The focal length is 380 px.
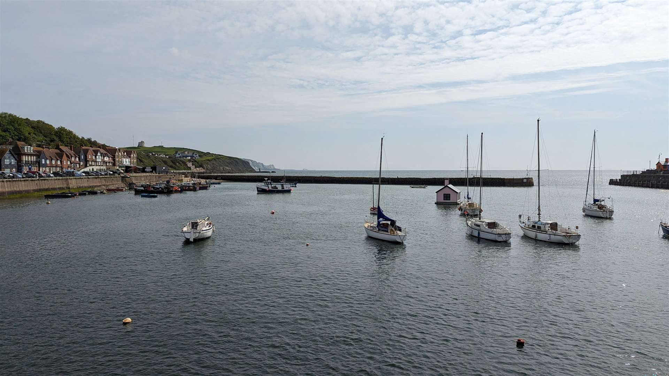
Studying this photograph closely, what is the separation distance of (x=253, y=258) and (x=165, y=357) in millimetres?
20366

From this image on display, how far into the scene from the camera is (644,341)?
2194cm

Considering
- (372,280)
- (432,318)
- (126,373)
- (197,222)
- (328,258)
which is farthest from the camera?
(197,222)

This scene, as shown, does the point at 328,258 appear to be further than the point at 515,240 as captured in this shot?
No

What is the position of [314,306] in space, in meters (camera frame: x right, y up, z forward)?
(-1.38, -8.32, 26.89)

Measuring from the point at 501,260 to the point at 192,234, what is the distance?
3599 centimetres

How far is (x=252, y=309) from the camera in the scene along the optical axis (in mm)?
26406

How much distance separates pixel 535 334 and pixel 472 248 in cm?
2288

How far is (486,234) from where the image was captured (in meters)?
49.2

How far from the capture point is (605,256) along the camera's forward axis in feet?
136

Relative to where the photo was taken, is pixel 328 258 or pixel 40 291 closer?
pixel 40 291

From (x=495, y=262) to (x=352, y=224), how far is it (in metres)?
28.0

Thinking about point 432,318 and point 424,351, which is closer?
point 424,351

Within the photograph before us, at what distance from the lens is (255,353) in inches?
813

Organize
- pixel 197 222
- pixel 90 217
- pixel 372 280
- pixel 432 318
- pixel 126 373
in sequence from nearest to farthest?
pixel 126 373 < pixel 432 318 < pixel 372 280 < pixel 197 222 < pixel 90 217

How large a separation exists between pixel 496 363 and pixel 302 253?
25948 mm

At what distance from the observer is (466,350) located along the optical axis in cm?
2105

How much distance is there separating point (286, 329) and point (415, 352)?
7.69 m

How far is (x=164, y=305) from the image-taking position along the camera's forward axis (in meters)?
27.0

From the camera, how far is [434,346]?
21.4 meters

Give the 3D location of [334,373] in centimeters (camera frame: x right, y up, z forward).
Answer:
(1, -908, 1881)

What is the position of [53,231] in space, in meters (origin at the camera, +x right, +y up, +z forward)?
(-39.18, -6.10, 53.69)

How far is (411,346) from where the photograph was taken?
21438 mm
